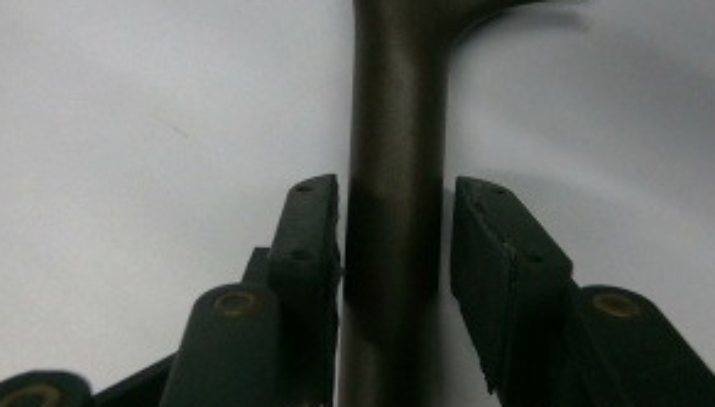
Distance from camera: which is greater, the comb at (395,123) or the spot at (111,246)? the spot at (111,246)
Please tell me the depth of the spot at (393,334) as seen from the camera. 8.4cm
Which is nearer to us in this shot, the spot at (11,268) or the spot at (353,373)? the spot at (353,373)
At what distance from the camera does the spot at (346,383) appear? 8.7cm
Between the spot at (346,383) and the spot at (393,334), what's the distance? 1.1cm
